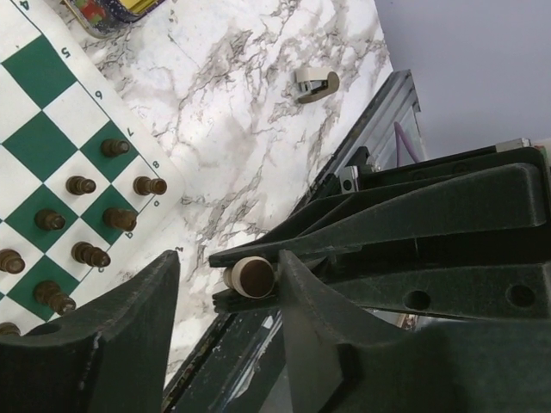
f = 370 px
the spot at (494, 271) vs the spot at (188, 242) closest ... the spot at (494, 271)
the spot at (182, 390) vs the spot at (286, 162) closest ... the spot at (182, 390)
the spot at (8, 118) vs the spot at (331, 206) closest ... the spot at (331, 206)
